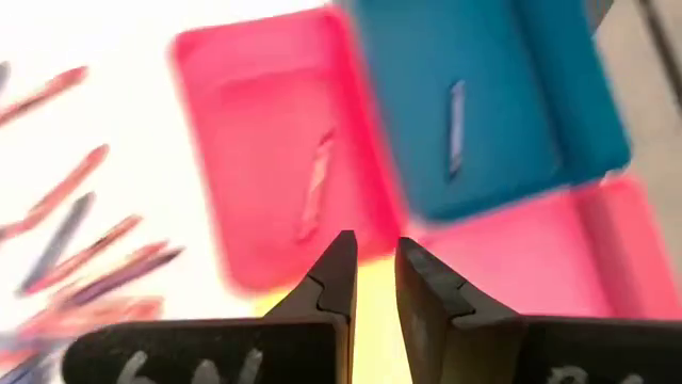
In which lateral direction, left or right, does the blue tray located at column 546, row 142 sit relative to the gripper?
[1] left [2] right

[2] right

